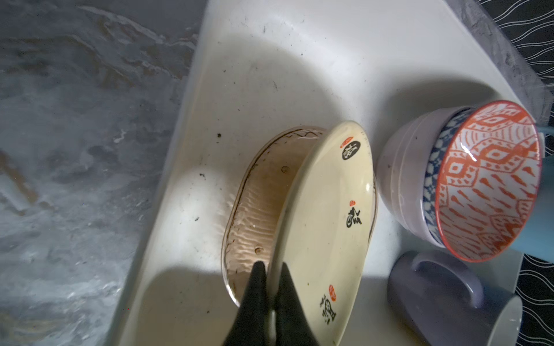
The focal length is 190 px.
Quick one: depth of point column 345, row 166? A rough figure will do. The distance from the camera to point column 345, row 166 is 15cm.
Need the farther of point column 377, row 77 and point column 213, row 256 from the camera. Between point column 377, row 77 and point column 213, row 256, the object deeper in the scene is point column 377, row 77.
Compared with point column 123, row 109, is point column 196, row 313 farther from the camera? (yes/no) Yes.
For this image, is point column 353, row 39 less than 30cm away from the camera? (yes/no) Yes.
How far is point column 245, row 29 from me, looking through this camera? A rough figure will do. The camera sees point column 245, row 29 at a depth of 14cm.
If you stretched a string from point column 123, row 109 straight to point column 213, row 256, how long would it be? A rough figure will do. The Euclidean distance from point column 123, row 109 to point column 213, row 256 measures 11cm.
